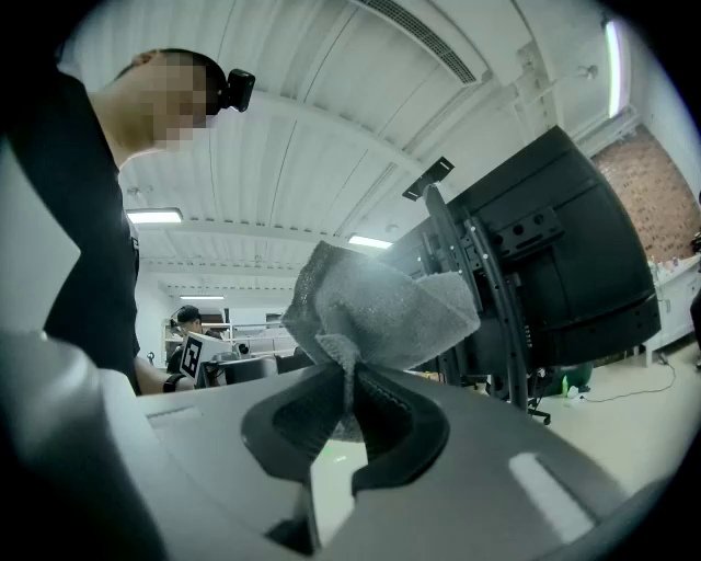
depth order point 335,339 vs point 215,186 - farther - Point 215,186
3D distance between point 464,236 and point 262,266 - 3.8 m
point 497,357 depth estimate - 0.4 m
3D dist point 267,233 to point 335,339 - 2.6 m
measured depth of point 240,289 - 4.4 m
